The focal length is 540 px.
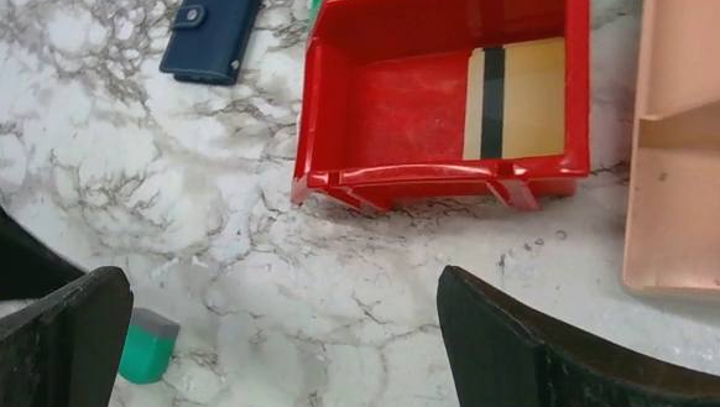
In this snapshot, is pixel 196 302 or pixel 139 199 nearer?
pixel 196 302

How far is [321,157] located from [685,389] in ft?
0.96

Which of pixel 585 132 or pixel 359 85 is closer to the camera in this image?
pixel 585 132

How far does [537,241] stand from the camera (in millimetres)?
321

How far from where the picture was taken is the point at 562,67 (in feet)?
1.06

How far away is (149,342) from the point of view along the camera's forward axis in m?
0.39

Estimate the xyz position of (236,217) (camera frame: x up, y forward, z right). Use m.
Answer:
(-0.011, 0.410, -0.097)

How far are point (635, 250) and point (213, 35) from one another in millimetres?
341

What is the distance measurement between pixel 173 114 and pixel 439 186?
0.27 m

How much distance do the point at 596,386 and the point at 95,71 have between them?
56.4 centimetres

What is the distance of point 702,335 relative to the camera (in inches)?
11.04

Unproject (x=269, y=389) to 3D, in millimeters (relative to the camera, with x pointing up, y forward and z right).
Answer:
(-129, 366, -64)

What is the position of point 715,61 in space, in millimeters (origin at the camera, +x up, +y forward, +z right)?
(70, 282, 173)

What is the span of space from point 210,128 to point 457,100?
8.10 inches

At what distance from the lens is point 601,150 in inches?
12.51

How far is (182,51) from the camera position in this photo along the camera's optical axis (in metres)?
0.45

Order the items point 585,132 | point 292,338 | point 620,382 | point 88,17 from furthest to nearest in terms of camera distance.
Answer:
point 88,17
point 292,338
point 585,132
point 620,382

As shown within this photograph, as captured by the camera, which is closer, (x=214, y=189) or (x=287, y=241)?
(x=287, y=241)

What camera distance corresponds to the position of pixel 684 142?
29.2cm

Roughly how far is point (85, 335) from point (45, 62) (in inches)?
22.39

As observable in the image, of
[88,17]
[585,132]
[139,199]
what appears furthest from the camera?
[88,17]

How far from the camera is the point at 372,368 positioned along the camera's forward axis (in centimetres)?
34.1

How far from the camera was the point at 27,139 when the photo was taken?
547 millimetres
